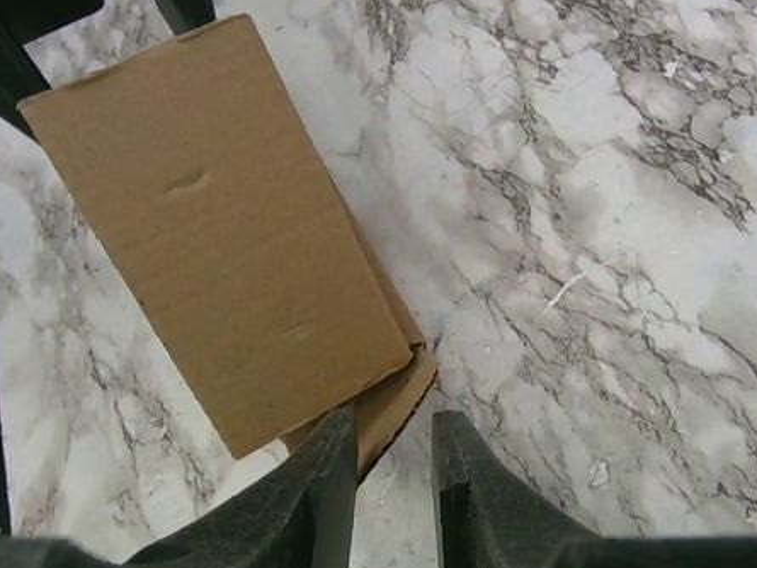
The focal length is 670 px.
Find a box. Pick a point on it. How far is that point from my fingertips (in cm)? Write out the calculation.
Where the fingertips would meet: pixel (394, 420), depth ≈ 14.9 cm
Box: pixel (186, 157), depth ≈ 14.6 cm
Forward = object depth - fingertip depth = 14.6 - 14.9 = -0.3 cm
Right of the fingertips ≈ -4.5 cm
Down from the fingertips ≈ -5.8 cm
Straight-line distance = sqrt(forward^2 + right^2 + down^2) = sqrt((-0.3)^2 + (-4.5)^2 + (-5.8)^2) = 7.3 cm
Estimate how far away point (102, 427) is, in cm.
34.7
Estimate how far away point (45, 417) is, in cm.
36.4
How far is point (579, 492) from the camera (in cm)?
25.5
